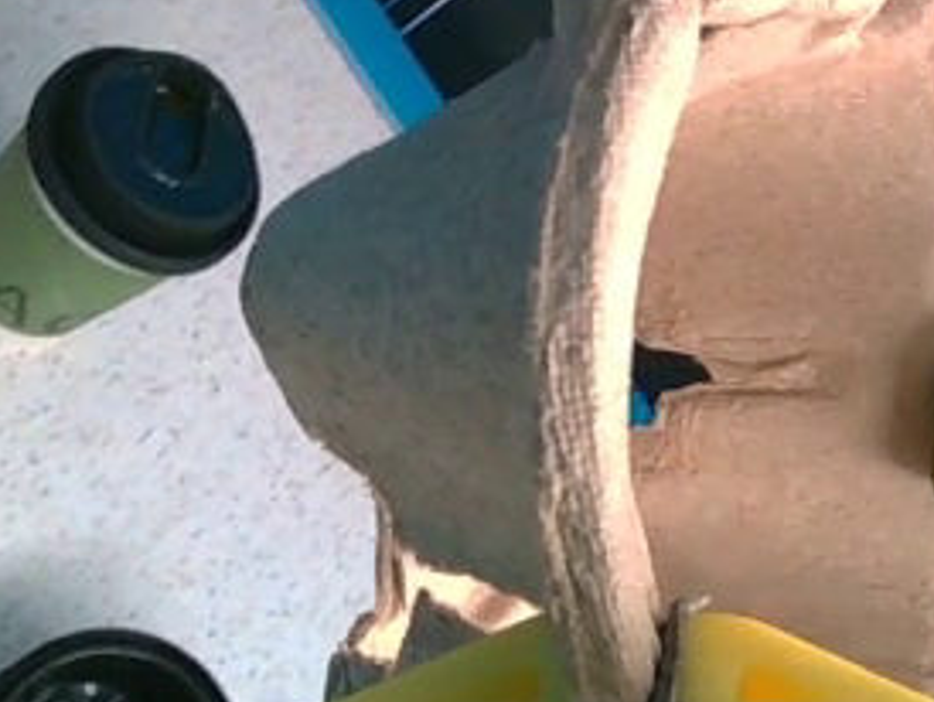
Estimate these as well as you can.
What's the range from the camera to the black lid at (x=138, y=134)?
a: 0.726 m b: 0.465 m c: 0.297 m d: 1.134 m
b: 0.465 m

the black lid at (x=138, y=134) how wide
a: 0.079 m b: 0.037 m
a: 0.079 m

